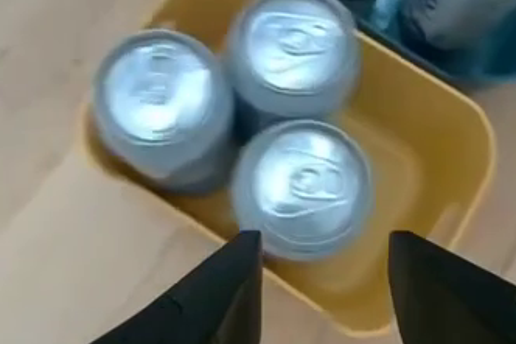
The left/right displacement of the yellow tray at pixel (462, 151) relative to the tool tip is 97 millimeters right.
The axial distance from the jaws to the yellow tray at pixel (462, 151) is 190 millimeters.
